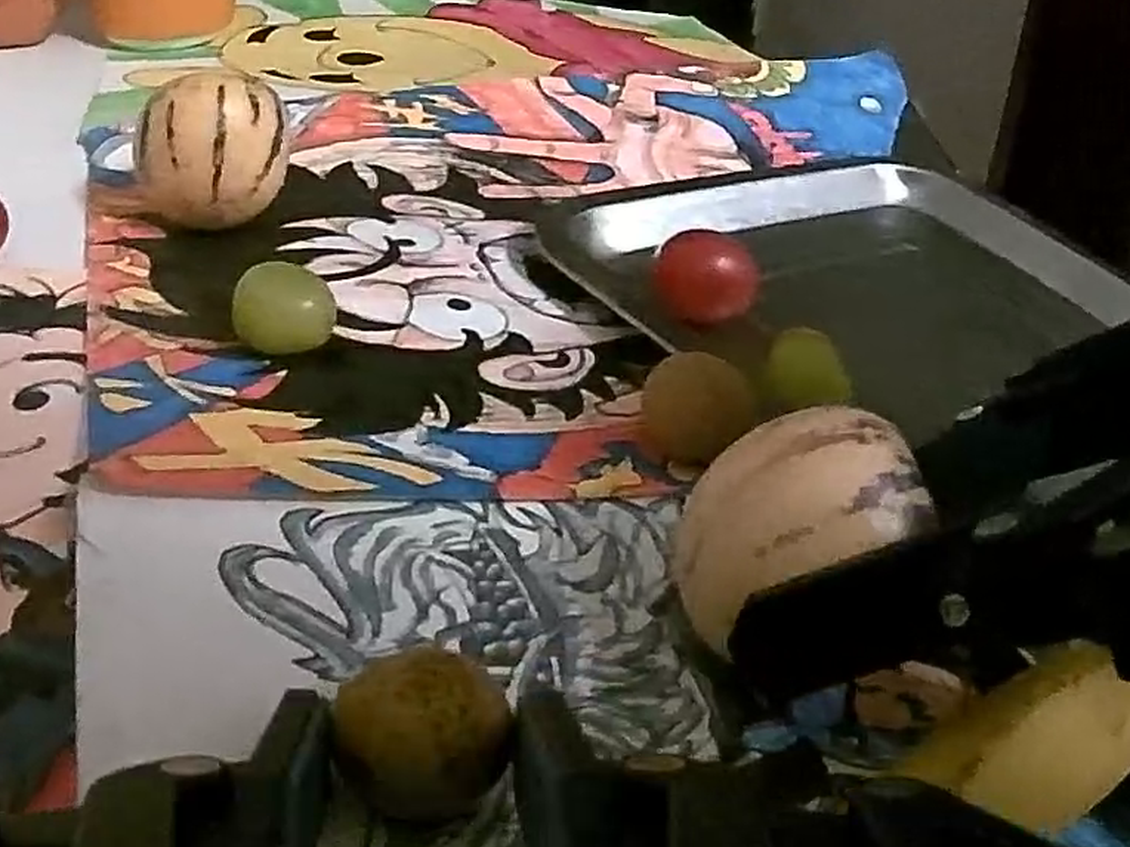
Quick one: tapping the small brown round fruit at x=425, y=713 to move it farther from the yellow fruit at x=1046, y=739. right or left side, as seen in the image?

right

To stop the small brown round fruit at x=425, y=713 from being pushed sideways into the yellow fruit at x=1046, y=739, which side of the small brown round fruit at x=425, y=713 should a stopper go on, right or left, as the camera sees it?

right

